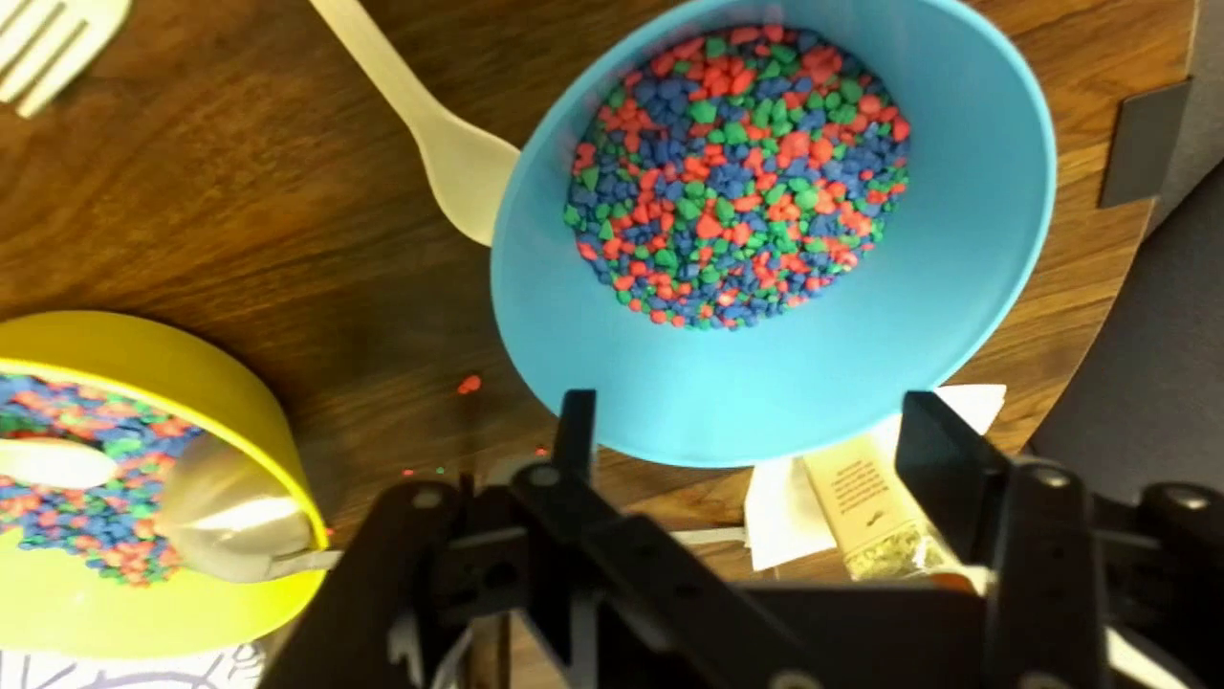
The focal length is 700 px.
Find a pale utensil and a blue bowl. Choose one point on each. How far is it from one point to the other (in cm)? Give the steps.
Pale utensil: pixel (469, 172), depth ≈ 24.7 cm
Blue bowl: pixel (736, 392), depth ≈ 28.7 cm
Difference across the image ≈ 12.9 cm
Depth difference = 28.7 - 24.7 = 4.0 cm
Total distance = sqrt(difference across the image^2 + depth difference^2) = sqrt(12.9^2 + 4.0^2) = 13.5 cm
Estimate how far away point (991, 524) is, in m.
0.13
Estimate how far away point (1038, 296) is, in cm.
32.4
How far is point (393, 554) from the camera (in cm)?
9.8
